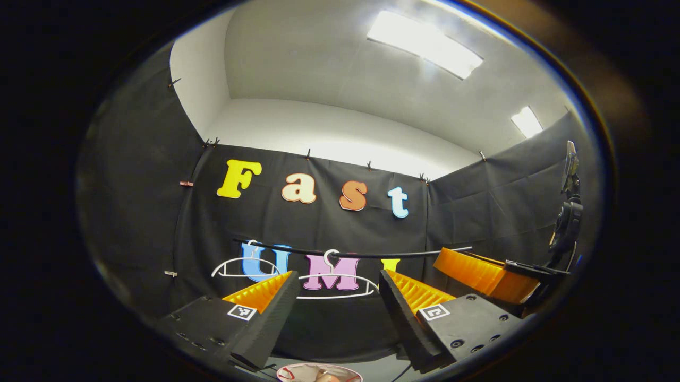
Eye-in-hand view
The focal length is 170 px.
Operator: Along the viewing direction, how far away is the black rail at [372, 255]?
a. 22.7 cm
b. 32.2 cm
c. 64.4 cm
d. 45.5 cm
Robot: d
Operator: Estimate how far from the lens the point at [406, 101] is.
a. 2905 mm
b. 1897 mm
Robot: b
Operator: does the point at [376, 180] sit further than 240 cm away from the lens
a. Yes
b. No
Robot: b
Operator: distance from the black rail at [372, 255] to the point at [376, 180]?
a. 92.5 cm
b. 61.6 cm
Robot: a
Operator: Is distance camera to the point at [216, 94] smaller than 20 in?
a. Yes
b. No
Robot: b
